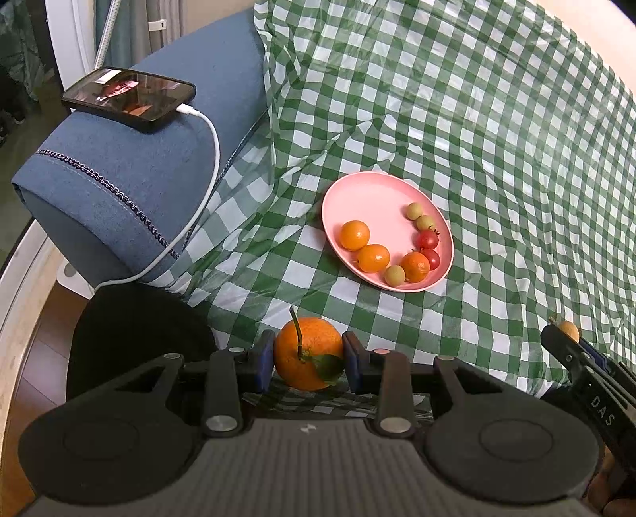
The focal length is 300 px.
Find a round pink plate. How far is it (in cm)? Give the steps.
Pixel: (372, 198)
Edge pixels: (336, 180), (437, 282)
Apparent size = √((437 − 336)² + (282 − 180)²) = 144 px
True size ≈ 19.4 cm
Depth = focal length × true size / apparent size = 300 × 19.4 / 144 = 40.4 cm
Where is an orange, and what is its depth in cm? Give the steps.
Pixel: (354, 232)
Edge pixels: (339, 235), (369, 235)
Apparent size = 369 − 339 = 30 px
True size ≈ 3.7 cm
Depth = focal length × true size / apparent size = 300 × 3.7 / 30 = 37.0 cm
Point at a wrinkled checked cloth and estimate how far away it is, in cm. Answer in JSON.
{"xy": [482, 103], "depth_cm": 52.0}
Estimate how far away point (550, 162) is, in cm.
52.9
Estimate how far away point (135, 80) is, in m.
0.227
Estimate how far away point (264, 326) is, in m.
0.311
